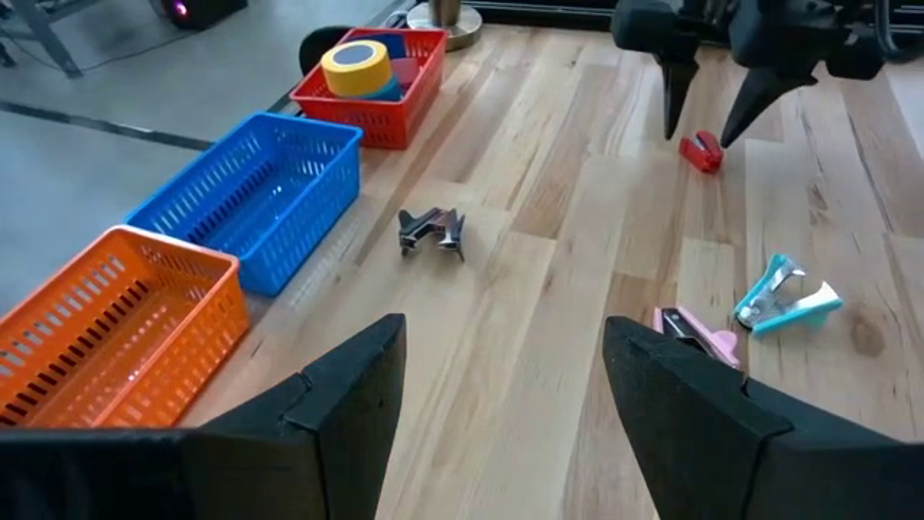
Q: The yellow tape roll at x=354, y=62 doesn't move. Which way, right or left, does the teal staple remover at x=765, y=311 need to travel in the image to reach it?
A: left
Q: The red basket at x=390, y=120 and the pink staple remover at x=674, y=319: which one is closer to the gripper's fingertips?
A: pink staple remover
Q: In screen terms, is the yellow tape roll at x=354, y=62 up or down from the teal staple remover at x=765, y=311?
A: up
